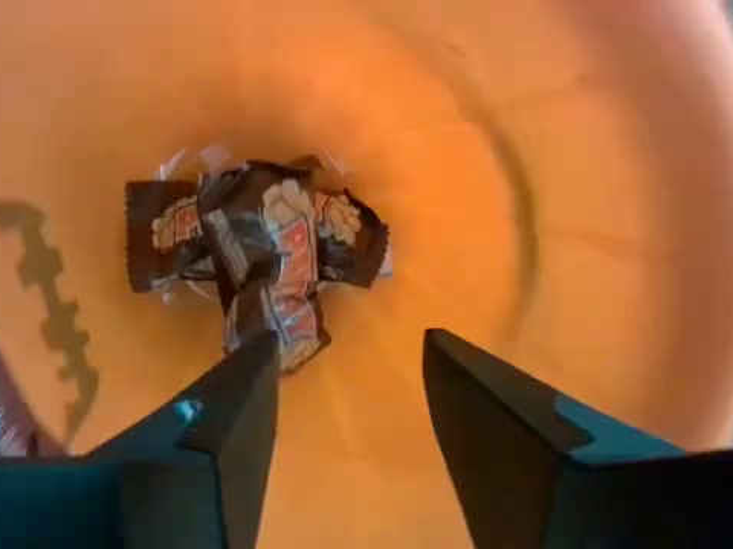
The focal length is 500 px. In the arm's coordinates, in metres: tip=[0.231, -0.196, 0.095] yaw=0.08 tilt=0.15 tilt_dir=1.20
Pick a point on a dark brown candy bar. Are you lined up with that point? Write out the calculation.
Dark brown candy bar: at (351, 244)
Going straight down, the gripper lands at: (332, 273)
Gap right in the image ~ 0.007 m
Gap up in the image ~ 0.010 m
Image right, in the arm's axes = (cos(yaw), sin(yaw)) = (cos(0.08), sin(0.08)) = (0.997, 0.080)
Image up, in the arm's axes = (-sin(yaw), cos(yaw)) = (-0.080, 0.997)
Move = gap right * image right + gap up * image up = 0.007 * (0.997, 0.080) + 0.010 * (-0.080, 0.997) = (0.006, 0.011) m
Goal = tip + move = (0.231, -0.196) + (0.006, 0.011) = (0.237, -0.185) m
Distance to move = sqrt(0.006**2 + 0.011**2) = 0.013 m
Lined up (within 0.02 m)? 0.013 < 0.02, so yes
